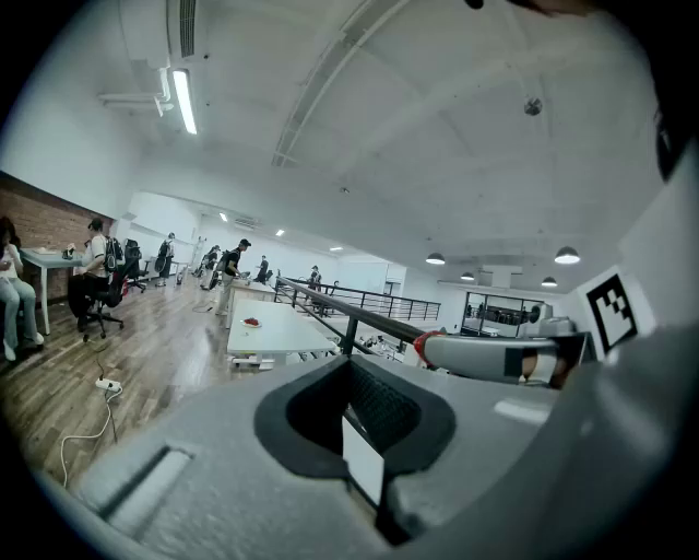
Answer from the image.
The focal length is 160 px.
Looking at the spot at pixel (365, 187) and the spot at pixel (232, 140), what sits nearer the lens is the spot at pixel (232, 140).
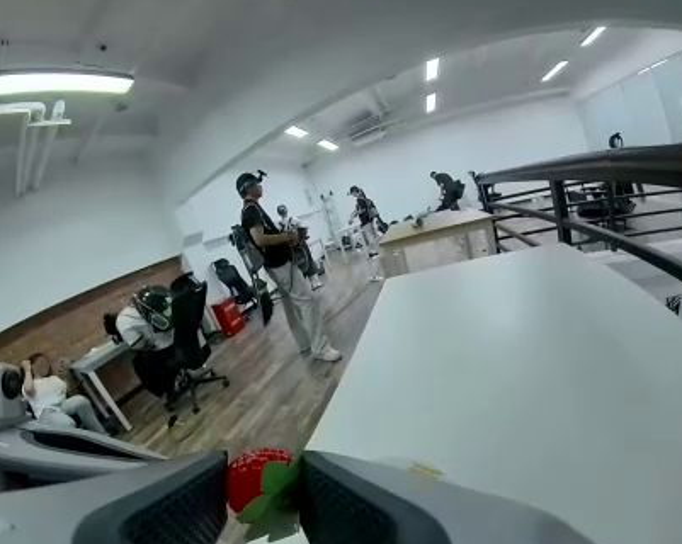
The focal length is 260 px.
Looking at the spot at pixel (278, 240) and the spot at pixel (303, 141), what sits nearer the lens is the spot at pixel (278, 240).
